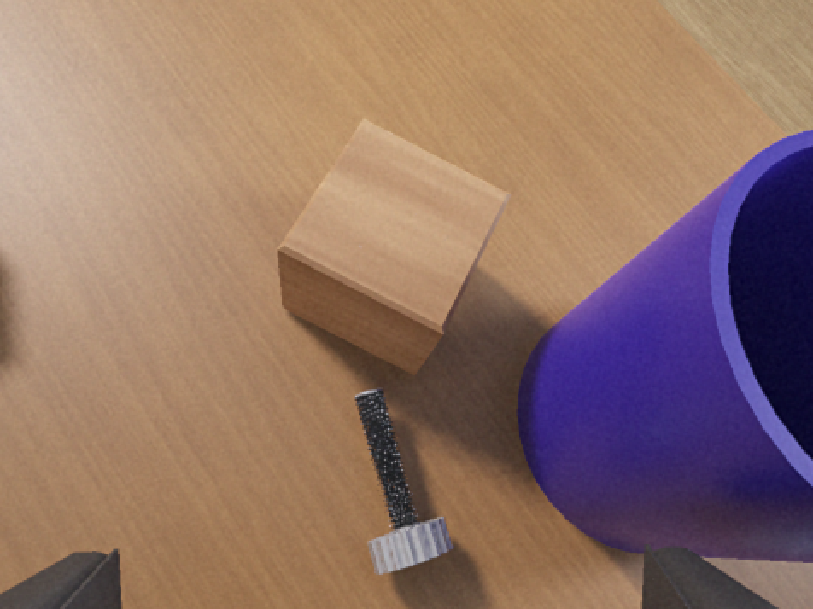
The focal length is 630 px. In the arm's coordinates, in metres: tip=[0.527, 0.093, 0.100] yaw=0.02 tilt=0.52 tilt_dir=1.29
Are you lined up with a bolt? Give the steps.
Bolt: at (407, 533)
Going straight down, the gripper lands at: (361, 567)
Error right in the image ~ 0.009 m
Error up in the image ~ 0.008 m
Image right, in the arm's axes = (cos(yaw), sin(yaw)) = (cos(0.02), sin(0.02)) = (1.000, 0.020)
Image up, in the arm's axes = (-sin(yaw), cos(yaw)) = (-0.020, 1.000)
Move = error right * image right + error up * image up = 0.009 * (1.000, 0.020) + 0.008 * (-0.020, 1.000) = (0.009, 0.008) m
New position = tip + move = (0.527, 0.093) + (0.009, 0.008) = (0.536, 0.101) m
Distance to move = sqrt(0.009**2 + 0.008**2) = 0.012 m
Lined up (within 0.02 m)? 0.012 < 0.02, so yes
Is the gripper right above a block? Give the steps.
Block: at (388, 246)
Going straight down, the gripper lands at: (361, 567)
Error right in the image ~ 0.000 m
Error up in the image ~ 0.068 m
Image right, in the arm's axes = (cos(yaw), sin(yaw)) = (cos(0.02), sin(0.02)) = (1.000, 0.020)
Image up, in the arm's axes = (-sin(yaw), cos(yaw)) = (-0.020, 1.000)
Move = error right * image right + error up * image up = 0.000 * (1.000, 0.020) + 0.068 * (-0.020, 1.000) = (-0.001, 0.068) m
New position = tip + move = (0.527, 0.093) + (-0.001, 0.068) = (0.526, 0.161) m
Distance to move = sqrt((-0.001)**2 + 0.068**2) = 0.068 m
Lined up (within 0.02 m)? 0.068 >= 0.02, so no
